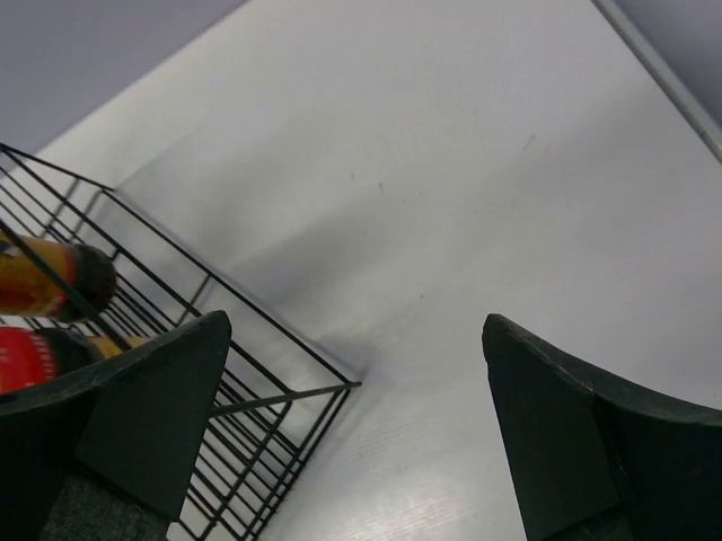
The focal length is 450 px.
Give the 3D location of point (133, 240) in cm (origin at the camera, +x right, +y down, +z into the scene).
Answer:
(-30.0, -3.5, 55.8)

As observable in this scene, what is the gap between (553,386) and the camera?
9.2 centimetres

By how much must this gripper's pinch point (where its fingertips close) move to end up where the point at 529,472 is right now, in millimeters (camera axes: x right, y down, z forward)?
(43, 31, -44)

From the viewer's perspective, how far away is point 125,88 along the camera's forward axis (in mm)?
602

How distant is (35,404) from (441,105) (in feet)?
1.492

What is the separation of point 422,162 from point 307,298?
186mm

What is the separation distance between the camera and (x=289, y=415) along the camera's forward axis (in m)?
0.453

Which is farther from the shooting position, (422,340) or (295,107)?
(295,107)

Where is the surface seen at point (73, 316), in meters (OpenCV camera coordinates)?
(-0.233, 0.038, 0.345)

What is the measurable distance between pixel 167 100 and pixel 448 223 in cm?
41.4

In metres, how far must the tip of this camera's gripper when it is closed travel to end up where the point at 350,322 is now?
0.305

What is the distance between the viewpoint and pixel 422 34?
484mm

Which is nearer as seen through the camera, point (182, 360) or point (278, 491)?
point (182, 360)

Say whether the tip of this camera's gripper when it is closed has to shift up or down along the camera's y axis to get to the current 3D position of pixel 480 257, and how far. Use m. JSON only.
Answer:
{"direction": "up", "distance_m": 0.029}

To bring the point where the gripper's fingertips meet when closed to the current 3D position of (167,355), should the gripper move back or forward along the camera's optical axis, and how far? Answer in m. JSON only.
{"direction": "back", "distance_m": 0.042}

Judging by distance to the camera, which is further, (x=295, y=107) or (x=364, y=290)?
(x=295, y=107)

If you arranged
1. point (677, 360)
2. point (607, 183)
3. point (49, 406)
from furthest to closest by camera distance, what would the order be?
point (607, 183)
point (677, 360)
point (49, 406)

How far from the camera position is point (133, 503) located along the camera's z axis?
3.65 inches

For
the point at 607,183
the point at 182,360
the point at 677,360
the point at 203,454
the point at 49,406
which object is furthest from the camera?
the point at 203,454

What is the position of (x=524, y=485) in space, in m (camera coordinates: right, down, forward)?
(0.038, 0.054, 0.110)

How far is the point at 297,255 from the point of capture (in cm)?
48.3

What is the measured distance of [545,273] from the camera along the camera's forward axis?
40.3 cm

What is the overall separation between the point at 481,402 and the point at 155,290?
39.5 cm

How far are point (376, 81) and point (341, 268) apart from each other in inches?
8.39

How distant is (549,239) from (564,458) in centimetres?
35.1

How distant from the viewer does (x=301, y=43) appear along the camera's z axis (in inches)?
20.92

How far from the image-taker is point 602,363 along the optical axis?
377mm
